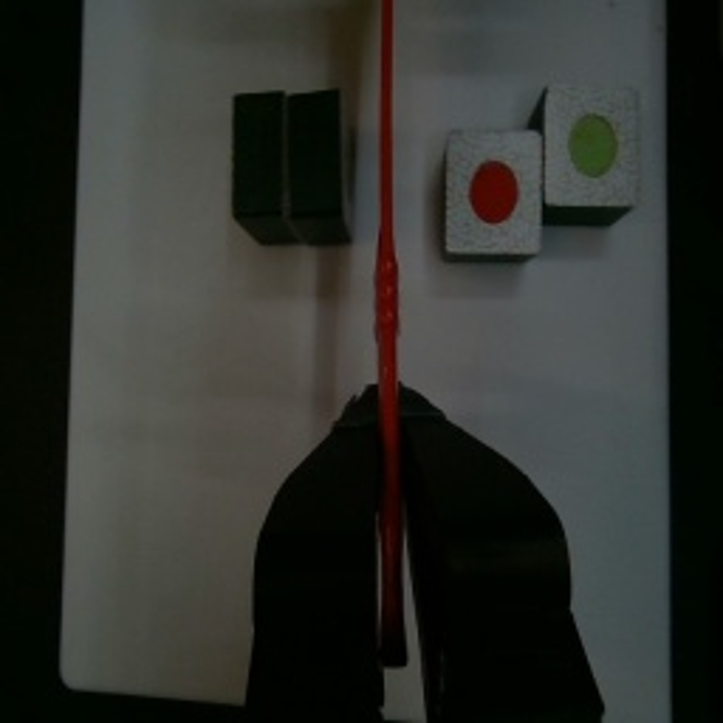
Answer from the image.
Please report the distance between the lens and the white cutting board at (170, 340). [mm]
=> The white cutting board at (170, 340) sits about 209 mm away.
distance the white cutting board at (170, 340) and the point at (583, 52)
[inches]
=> They're about 8.4 in apart.
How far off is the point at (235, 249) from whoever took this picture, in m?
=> Estimated at 0.208 m.
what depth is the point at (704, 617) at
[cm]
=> It's 18.3 cm away.
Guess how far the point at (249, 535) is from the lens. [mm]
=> Approximately 203 mm.
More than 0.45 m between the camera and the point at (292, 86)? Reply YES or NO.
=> NO
